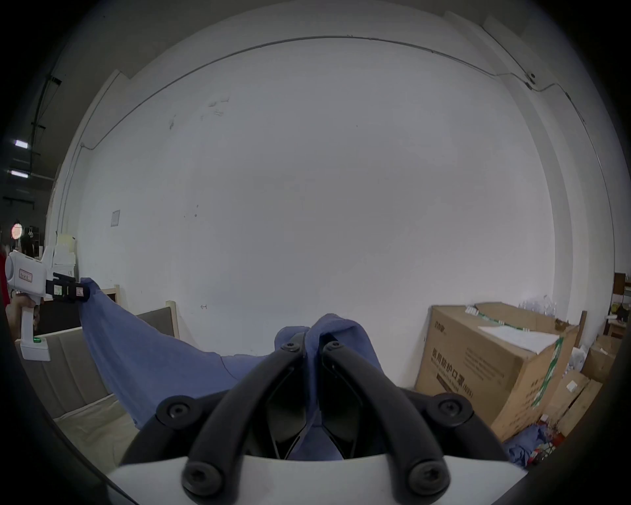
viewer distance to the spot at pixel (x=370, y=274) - 85.8 cm
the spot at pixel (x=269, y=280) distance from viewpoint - 91.7 cm
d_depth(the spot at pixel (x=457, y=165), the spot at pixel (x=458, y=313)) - 14.8 cm
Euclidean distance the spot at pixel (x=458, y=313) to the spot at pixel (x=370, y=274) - 46.2 cm
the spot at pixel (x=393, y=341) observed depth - 83.7 cm
